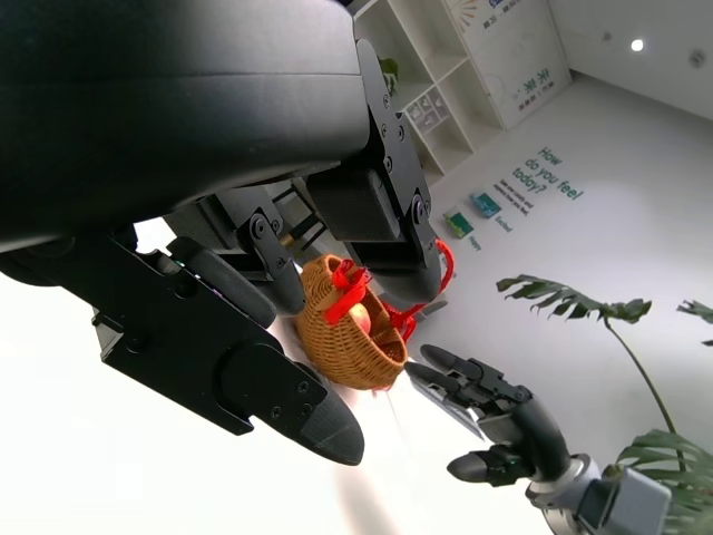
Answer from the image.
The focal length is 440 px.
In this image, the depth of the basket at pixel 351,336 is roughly fifty-one centimetres.
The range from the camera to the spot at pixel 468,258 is three hundred forty-five centimetres.
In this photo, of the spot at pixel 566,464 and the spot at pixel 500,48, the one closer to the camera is the spot at pixel 566,464.
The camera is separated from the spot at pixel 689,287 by two hundred forty-nine centimetres.
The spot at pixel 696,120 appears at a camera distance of two hundred ninety-seven centimetres.
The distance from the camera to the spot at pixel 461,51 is three hundred fifty-five centimetres.
